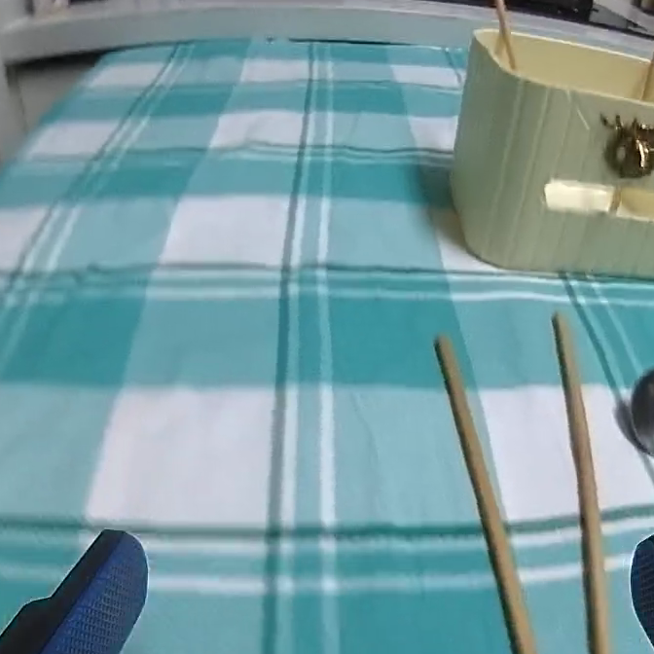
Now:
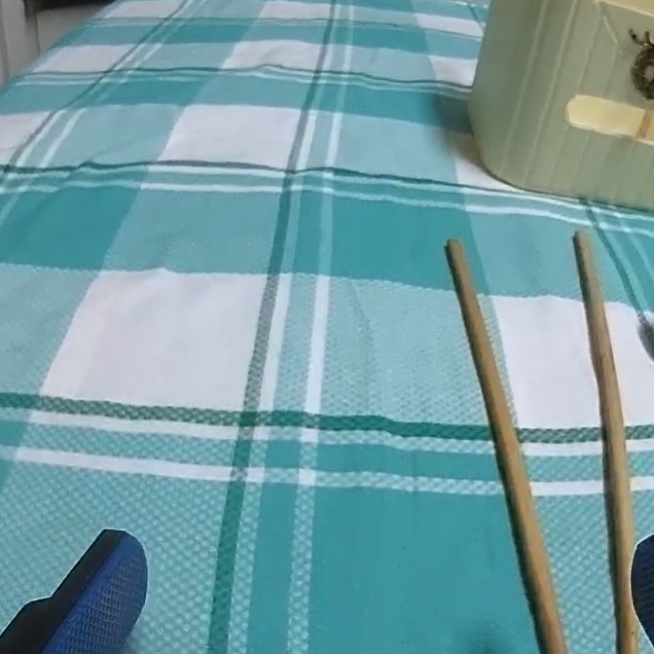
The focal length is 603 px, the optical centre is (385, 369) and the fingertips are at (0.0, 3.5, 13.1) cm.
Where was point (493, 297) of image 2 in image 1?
[480, 391]
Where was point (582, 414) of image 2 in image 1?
[563, 502]
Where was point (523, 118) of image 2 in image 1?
[502, 203]
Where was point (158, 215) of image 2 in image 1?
[167, 327]
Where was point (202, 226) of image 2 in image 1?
[210, 337]
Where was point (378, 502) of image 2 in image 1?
[391, 602]
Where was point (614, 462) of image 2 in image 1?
[591, 543]
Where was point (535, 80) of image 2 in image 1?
[512, 168]
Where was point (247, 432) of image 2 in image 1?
[274, 546]
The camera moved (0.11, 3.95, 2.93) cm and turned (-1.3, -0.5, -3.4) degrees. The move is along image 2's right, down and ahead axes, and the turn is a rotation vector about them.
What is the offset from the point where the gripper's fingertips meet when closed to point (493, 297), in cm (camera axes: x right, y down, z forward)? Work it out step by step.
In image 1: (480, 391)
Lens distortion: small
Corrected for the turn = (480, 391) rotated by (1.3, 0.5, 3.4) degrees = (484, 383)
Shift in y = 383 − 297 = 86 px
Pixels from centre = 383 − 369 = 14 px
Depth = (focal length × move down − pixels from centre × move ahead) / shift = (603 × 3.95 − 14 × 2.93) / 86 = (2381.85 − 41.02) / 86 = 2340.83 / 86 = 27.2 cm
Right of the camera = (x − centre x) × depth / focal length = (493 − 385) × 27.2 / 603 = 4.9 cm
Down from the camera = (y − centre y) × depth / focal length = (297 − 369) × 27.2 / 603 = -3.2 cm
Offset = (right, down, depth) − fingertips = (4.9, -3.2, 27.2) − (0.0, 3.5, 13.1) = (4.9, -6.7, 14.1) cm
Is that point where the fingertips would close? no
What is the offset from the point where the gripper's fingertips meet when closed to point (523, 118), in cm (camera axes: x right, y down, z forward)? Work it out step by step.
In image 1: (502, 203)
Lens distortion: too large to triangulate
Depth ≈ 31.2 cm
Right of the camera ≈ 7.8 cm
Down from the camera ≈ -14.1 cm
Offset = (right, down, depth) − fingertips = (7.8, -14.1, 31.2) − (0.0, 3.5, 13.1) = (7.8, -17.6, 18.1) cm
Is that point where the fingertips would close? no
